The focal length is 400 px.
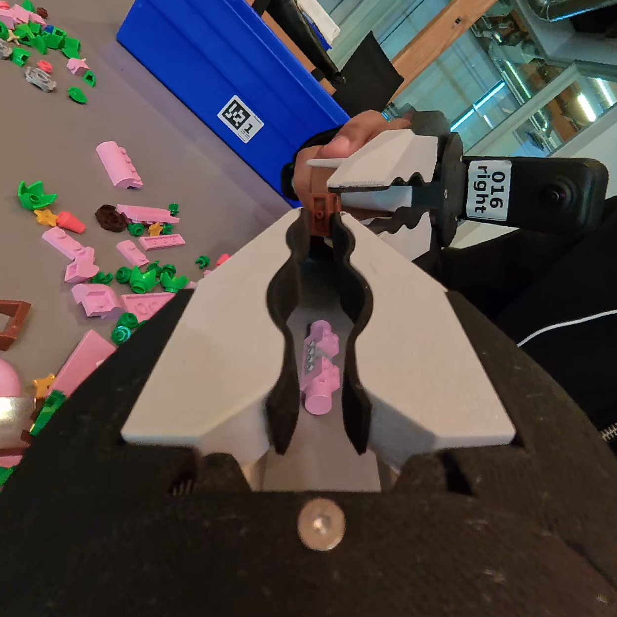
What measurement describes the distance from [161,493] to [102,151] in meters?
0.24

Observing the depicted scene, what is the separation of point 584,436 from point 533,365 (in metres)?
0.01

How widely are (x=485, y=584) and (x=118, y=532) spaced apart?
4.4 centimetres

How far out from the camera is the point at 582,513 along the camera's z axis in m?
0.06

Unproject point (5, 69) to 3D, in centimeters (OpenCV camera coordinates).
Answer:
(-17.6, -14.1, 22.2)

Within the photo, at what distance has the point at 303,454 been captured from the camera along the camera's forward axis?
0.746 ft

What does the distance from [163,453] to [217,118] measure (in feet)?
1.32

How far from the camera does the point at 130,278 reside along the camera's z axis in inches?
7.72

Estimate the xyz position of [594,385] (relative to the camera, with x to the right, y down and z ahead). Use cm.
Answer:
(21.4, 5.4, 29.9)

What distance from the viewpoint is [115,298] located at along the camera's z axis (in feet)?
0.59

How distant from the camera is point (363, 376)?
7.6cm

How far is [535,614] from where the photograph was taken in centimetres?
4.7

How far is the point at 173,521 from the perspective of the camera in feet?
0.18

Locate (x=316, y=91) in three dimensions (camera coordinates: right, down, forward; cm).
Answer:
(1.2, -32.2, 54.1)

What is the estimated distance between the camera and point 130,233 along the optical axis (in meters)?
0.22

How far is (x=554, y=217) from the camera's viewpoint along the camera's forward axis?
22.5 centimetres
